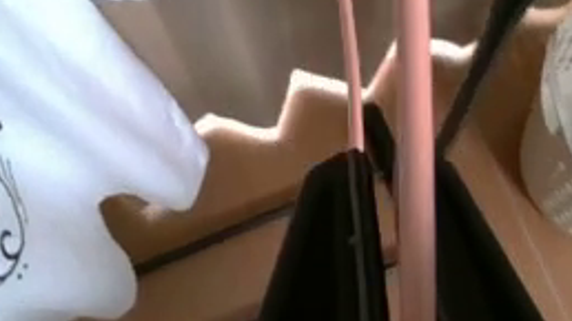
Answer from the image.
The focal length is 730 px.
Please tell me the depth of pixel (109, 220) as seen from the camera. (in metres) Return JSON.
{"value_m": 1.29}
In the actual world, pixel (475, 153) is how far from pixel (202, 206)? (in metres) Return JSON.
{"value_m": 0.49}
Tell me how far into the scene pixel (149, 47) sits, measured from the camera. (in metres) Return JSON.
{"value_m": 0.96}
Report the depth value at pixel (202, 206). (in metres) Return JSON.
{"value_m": 1.29}
